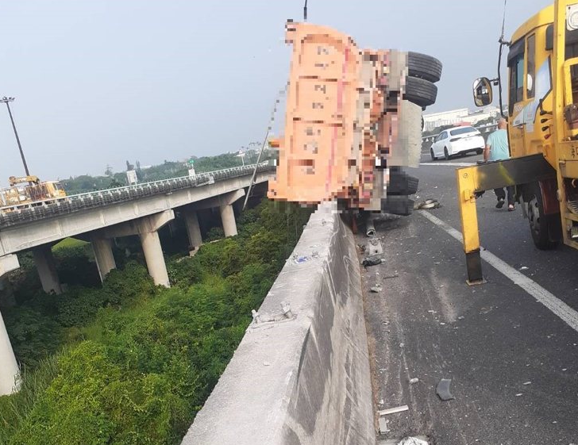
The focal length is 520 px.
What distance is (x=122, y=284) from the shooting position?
37.0 m

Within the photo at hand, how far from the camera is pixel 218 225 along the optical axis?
2313 inches

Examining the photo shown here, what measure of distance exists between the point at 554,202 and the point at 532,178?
654 mm

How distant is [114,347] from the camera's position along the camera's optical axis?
10.1 m

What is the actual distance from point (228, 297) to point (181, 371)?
4430 mm

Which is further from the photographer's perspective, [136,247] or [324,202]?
[136,247]

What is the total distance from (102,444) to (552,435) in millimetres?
5164

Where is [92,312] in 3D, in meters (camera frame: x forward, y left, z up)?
(34.01, 12.72, -5.80)

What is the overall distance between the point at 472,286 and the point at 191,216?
150 feet

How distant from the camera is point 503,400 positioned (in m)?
3.28

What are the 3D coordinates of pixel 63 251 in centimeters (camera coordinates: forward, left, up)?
(5076, 2175, -283)

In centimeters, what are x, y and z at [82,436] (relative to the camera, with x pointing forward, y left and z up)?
(623, 244, -253)

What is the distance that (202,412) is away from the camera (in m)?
2.27

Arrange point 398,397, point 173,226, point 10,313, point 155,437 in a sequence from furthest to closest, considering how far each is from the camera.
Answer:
point 173,226, point 10,313, point 155,437, point 398,397

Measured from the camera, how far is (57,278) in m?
42.6

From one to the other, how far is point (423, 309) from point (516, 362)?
5.28ft

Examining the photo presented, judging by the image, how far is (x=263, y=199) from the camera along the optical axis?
824 inches

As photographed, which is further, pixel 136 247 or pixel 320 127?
pixel 136 247

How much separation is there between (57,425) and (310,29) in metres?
6.04

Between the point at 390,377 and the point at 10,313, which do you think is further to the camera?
the point at 10,313

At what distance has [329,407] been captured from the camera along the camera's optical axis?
8.76ft

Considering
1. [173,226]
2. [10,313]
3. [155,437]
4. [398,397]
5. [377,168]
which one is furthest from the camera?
[173,226]

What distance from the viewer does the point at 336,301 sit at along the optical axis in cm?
419
